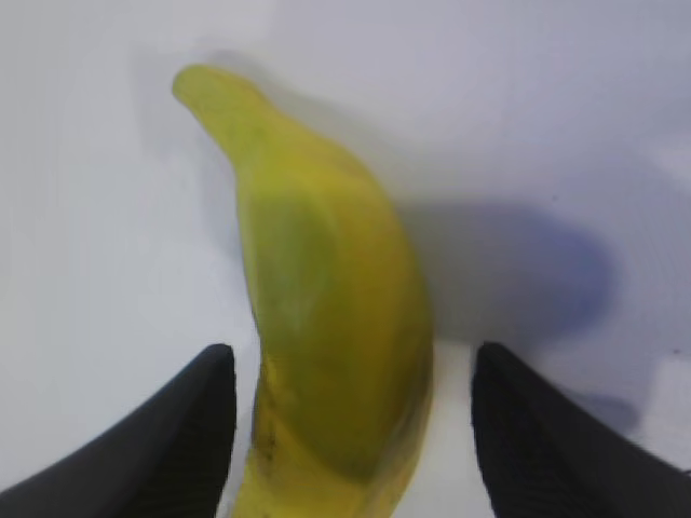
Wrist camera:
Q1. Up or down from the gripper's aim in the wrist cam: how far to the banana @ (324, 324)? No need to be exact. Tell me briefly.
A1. It's 1in up.

